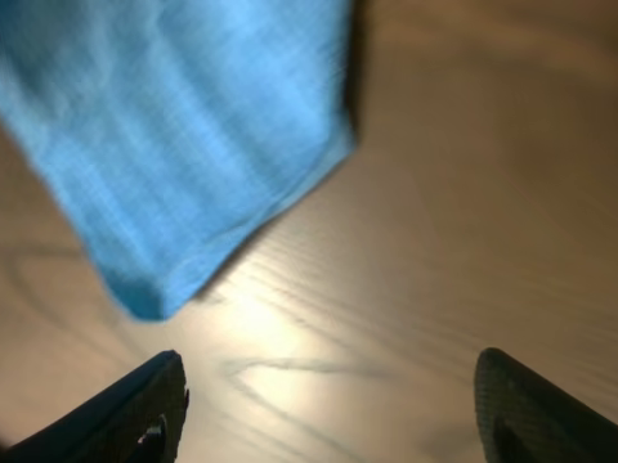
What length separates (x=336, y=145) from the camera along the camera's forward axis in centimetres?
22.3

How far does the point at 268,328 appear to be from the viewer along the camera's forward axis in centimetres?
26.5

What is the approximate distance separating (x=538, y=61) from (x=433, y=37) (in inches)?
2.05

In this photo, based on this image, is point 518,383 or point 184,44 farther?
point 184,44

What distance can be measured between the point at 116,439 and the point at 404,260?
186mm

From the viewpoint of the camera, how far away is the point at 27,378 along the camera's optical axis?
0.34 metres

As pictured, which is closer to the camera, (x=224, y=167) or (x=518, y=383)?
(x=518, y=383)

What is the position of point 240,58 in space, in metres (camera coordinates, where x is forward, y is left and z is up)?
(0.235, 0.038, 0.097)

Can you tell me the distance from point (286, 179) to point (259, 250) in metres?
0.05

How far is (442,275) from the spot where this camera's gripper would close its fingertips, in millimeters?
150

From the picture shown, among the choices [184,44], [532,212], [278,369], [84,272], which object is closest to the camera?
[532,212]

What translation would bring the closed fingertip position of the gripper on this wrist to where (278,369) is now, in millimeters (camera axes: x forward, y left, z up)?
(174, 22, -54)

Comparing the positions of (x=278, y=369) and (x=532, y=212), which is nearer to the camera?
(x=532, y=212)

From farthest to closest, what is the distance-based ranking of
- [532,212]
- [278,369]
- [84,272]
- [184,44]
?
[84,272]
[278,369]
[184,44]
[532,212]

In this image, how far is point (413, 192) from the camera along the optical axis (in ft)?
0.74

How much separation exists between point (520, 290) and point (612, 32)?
130 millimetres

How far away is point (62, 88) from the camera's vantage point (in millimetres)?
276

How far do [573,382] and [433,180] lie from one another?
13.2cm

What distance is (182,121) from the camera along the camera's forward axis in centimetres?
25.4

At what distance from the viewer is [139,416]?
7.4 centimetres

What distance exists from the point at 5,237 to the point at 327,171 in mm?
254

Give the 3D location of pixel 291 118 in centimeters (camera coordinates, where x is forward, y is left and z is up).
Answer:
(22.9, 0.9, 6.2)

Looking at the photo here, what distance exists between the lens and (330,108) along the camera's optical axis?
0.21 meters

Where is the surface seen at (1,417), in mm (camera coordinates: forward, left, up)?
(355, 255, -154)

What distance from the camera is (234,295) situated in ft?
0.88

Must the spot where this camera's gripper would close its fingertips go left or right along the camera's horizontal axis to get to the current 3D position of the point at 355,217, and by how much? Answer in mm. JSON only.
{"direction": "right", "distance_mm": 23}

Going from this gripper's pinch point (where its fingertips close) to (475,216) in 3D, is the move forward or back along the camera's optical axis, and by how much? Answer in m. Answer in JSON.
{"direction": "forward", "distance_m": 0.122}
